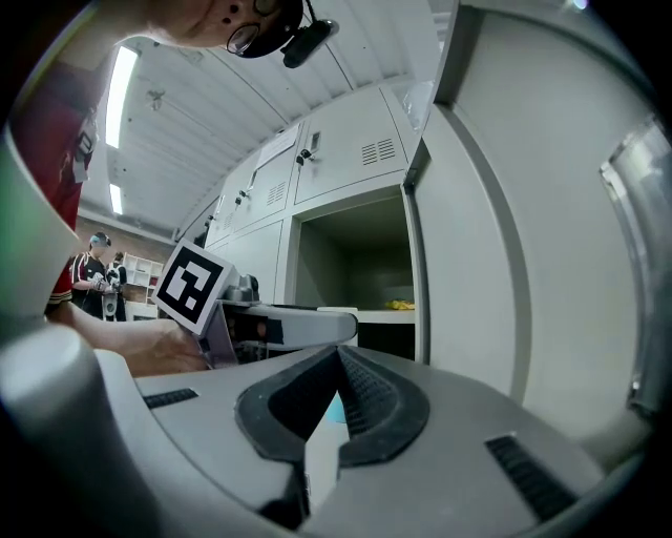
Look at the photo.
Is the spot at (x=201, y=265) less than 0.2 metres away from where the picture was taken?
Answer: yep
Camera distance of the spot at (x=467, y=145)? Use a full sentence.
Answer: Measured from the camera, the spot at (x=467, y=145) is 0.085 metres away.
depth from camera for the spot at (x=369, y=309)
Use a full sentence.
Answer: The depth of the spot at (x=369, y=309) is 0.626 metres.
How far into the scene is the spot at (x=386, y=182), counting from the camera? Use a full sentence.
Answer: The estimated depth of the spot at (x=386, y=182) from the camera is 0.259 metres.
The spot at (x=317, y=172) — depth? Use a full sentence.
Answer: The spot at (x=317, y=172) is at a depth of 0.350 metres.
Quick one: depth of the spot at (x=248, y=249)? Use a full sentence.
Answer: In camera coordinates, the spot at (x=248, y=249) has a depth of 0.416 metres.
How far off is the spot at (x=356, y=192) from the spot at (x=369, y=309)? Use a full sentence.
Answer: Measured point to point, the spot at (x=369, y=309) and the spot at (x=356, y=192) are 0.473 metres apart.
